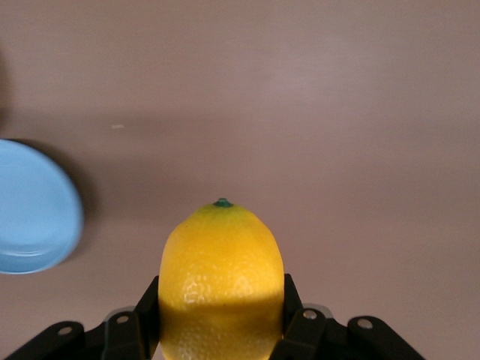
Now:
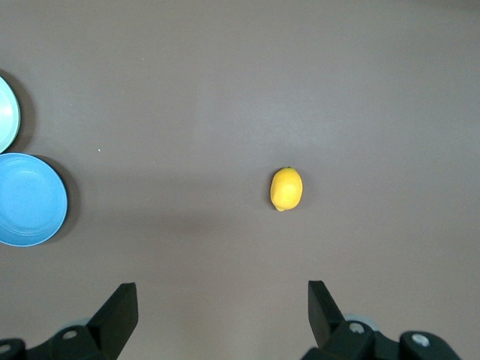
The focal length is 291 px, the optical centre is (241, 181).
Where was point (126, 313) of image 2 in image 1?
on the gripper
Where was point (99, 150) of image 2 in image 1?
[118, 125]
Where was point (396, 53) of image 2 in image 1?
out of view
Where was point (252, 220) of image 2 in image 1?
[348, 215]
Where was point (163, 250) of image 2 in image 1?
hidden
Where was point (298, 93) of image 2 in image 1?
[434, 16]
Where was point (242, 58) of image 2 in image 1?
out of view
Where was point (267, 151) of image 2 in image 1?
[376, 115]
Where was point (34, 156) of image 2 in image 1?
[16, 139]
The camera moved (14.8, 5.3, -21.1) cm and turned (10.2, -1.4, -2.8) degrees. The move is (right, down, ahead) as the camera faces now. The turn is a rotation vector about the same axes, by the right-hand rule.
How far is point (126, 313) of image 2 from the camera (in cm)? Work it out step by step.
Match in image 1: it moves with the camera, so can't triangulate
Depth by eye: about 13.5 cm
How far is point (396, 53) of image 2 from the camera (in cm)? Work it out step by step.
Match in image 1: out of view, so can't triangulate
Depth by eye: about 60.2 cm
